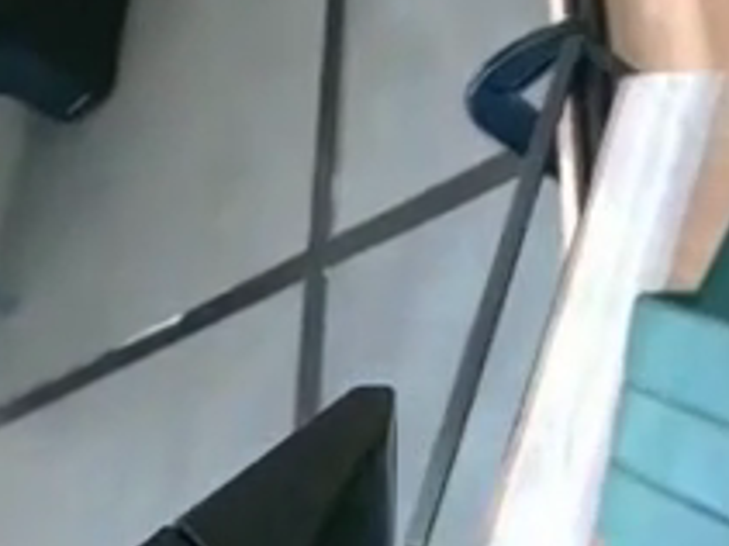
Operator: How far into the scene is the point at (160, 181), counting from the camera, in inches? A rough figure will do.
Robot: 126in
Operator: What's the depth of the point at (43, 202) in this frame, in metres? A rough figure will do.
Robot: 3.78m
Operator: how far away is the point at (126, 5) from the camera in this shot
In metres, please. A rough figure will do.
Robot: 3.84m
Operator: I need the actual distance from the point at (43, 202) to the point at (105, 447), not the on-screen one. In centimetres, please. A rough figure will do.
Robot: 118cm
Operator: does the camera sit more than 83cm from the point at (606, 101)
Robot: Nope
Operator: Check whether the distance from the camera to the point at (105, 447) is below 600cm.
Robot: Yep
